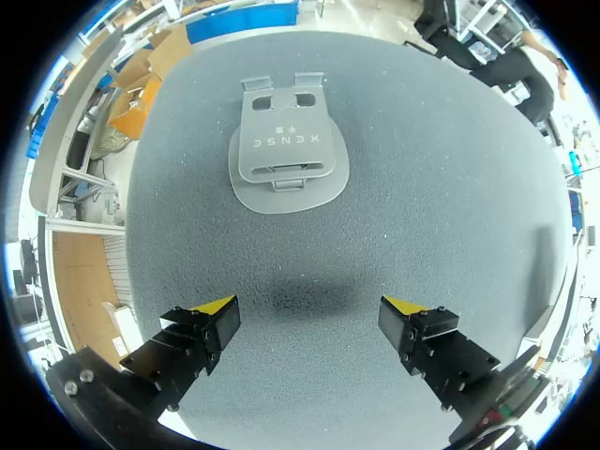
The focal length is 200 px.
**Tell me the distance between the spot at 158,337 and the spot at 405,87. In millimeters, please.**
272 millimeters

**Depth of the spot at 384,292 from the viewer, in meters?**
0.134 meters

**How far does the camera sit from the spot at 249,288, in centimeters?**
12.9 centimeters

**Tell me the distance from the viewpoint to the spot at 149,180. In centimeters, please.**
12.8 centimeters

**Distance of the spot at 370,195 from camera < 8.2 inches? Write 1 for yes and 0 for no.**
1

